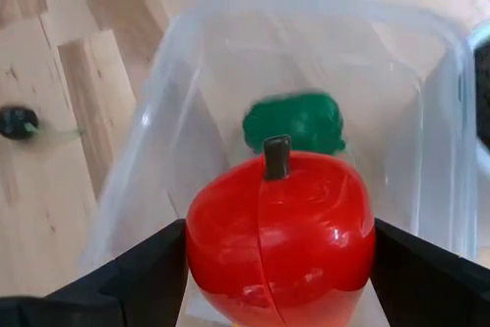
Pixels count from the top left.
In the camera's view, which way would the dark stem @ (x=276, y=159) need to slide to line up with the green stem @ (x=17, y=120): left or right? Left
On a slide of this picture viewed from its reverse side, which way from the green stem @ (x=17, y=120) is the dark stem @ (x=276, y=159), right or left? Left
